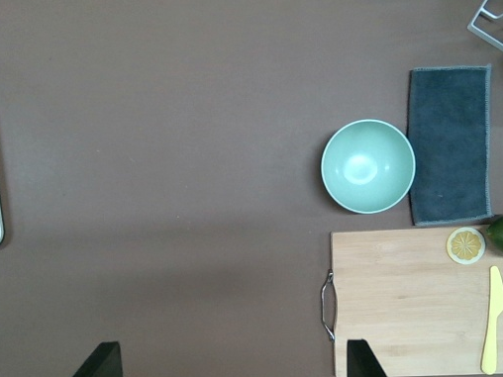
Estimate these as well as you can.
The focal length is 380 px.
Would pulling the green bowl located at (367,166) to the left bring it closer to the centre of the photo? yes
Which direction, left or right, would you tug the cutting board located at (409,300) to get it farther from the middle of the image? right
